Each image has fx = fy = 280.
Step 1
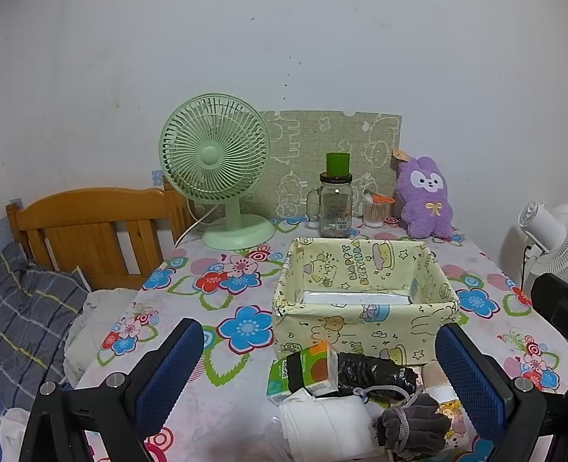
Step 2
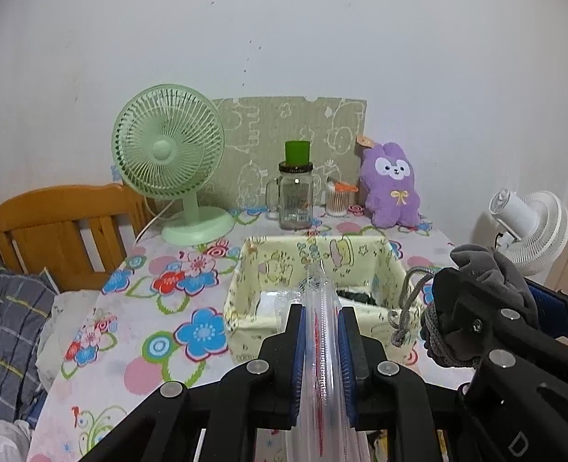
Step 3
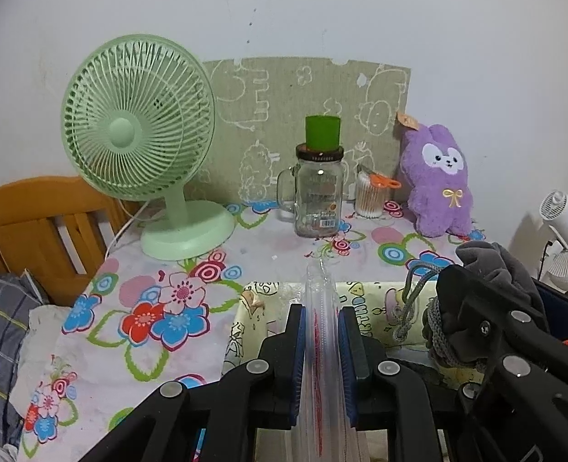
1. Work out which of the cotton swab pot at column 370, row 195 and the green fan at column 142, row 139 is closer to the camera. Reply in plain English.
Of the cotton swab pot at column 370, row 195 and the green fan at column 142, row 139, the camera is closer to the green fan.
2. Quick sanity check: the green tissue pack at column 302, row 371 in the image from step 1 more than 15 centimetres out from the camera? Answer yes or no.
yes
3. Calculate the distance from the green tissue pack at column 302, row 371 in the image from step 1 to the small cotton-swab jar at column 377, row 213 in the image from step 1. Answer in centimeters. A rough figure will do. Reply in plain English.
As the crow flies, the green tissue pack at column 302, row 371 in the image from step 1 to the small cotton-swab jar at column 377, row 213 in the image from step 1 is 50 centimetres.
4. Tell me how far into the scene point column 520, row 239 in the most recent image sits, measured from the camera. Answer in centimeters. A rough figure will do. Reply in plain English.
The depth of point column 520, row 239 in the most recent image is 64 centimetres.
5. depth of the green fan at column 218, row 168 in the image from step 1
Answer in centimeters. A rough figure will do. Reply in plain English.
The green fan at column 218, row 168 in the image from step 1 has a depth from the camera of 50 centimetres.
